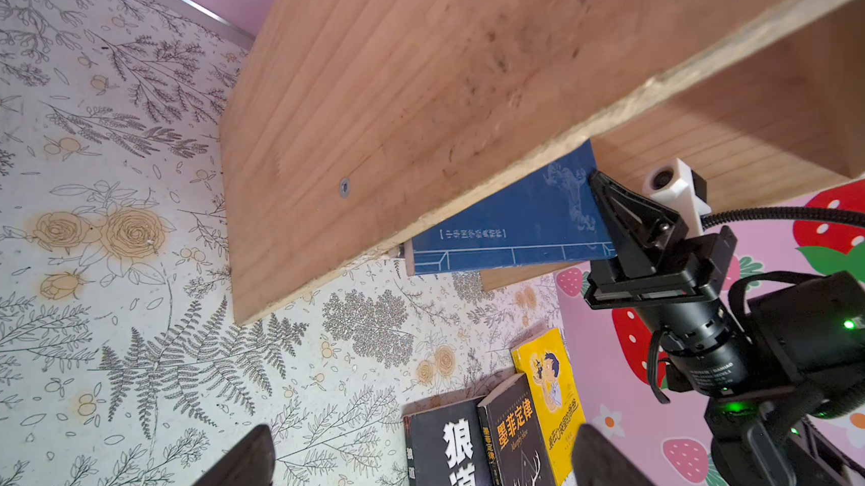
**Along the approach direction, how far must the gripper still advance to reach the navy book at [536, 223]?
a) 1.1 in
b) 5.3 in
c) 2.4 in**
b)

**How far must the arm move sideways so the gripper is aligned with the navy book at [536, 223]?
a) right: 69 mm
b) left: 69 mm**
a)

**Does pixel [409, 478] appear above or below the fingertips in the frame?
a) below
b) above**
a)

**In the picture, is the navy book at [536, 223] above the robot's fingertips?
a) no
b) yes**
b)

